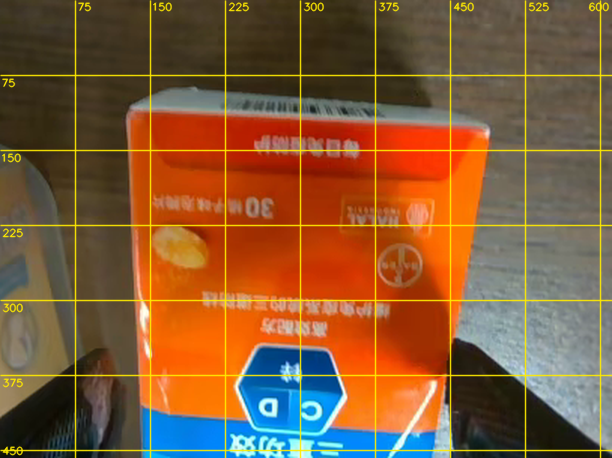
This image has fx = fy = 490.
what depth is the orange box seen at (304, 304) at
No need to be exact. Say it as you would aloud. Ten centimetres
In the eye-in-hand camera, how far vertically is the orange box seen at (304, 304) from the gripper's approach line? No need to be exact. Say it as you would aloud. Up: one centimetre
